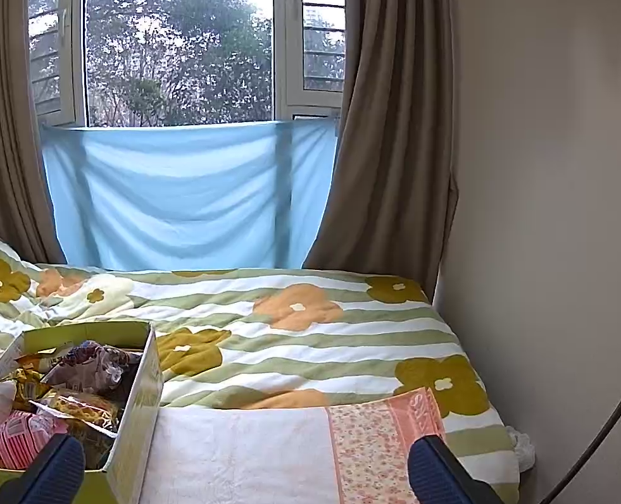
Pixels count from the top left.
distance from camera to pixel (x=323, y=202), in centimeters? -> In this image, the depth of pixel (x=323, y=202) is roughly 175.0 centimeters.
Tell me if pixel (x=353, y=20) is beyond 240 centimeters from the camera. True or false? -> False.
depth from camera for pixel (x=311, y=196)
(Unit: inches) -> The distance from the camera to pixel (x=311, y=196) is 68.2 inches.
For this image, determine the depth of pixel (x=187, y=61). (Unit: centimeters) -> The camera is separated from pixel (x=187, y=61) by 149.1 centimeters.
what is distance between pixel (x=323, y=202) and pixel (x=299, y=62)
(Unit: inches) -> distance from pixel (x=323, y=202) to pixel (x=299, y=62) is roughly 25.3 inches
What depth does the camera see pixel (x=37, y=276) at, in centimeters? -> Pixel (x=37, y=276) appears at a camera distance of 125.3 centimeters.
